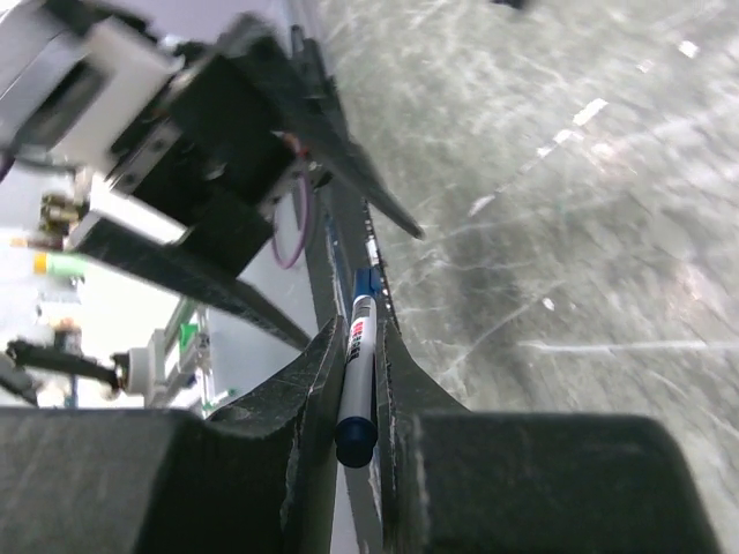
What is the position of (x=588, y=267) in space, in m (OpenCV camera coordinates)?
(0.114, -0.004, 0.245)

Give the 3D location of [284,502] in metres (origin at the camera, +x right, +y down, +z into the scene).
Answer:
(-0.012, 0.030, 0.060)

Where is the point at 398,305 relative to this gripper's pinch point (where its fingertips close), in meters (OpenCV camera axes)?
(0.022, 0.007, 0.228)

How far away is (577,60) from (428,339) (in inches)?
8.18

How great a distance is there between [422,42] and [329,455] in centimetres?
37.1

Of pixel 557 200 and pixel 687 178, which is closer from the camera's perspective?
pixel 687 178

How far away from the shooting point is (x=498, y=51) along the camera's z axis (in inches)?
12.32

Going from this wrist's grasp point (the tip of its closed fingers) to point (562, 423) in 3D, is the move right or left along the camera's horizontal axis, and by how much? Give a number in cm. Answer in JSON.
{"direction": "right", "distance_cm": 1.9}

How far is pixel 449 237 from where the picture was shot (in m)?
0.34

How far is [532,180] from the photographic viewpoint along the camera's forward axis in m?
0.28

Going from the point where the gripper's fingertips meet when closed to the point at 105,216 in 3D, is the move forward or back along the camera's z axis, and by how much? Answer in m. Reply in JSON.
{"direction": "forward", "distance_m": 0.041}

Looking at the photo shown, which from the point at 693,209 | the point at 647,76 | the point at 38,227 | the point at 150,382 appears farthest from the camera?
the point at 38,227

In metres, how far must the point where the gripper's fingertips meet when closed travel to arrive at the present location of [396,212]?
0.10

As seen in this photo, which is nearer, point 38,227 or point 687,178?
point 687,178

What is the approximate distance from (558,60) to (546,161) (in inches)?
2.42

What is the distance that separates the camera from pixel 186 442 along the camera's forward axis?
0.121ft

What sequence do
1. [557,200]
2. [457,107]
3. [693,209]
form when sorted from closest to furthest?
[693,209], [557,200], [457,107]

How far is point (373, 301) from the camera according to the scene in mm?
196

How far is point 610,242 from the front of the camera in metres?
0.24

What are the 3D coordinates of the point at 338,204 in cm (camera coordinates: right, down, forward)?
(-4.1, -7.2, 47.0)

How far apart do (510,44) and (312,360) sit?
11.17 inches

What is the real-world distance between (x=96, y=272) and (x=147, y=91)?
2.48 m

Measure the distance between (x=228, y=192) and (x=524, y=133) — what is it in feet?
0.61

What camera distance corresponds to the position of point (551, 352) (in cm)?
25.9

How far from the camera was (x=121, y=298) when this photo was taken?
2060 millimetres

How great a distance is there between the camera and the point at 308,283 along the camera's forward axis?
1.660 ft

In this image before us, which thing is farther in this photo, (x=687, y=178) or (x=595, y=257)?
(x=595, y=257)
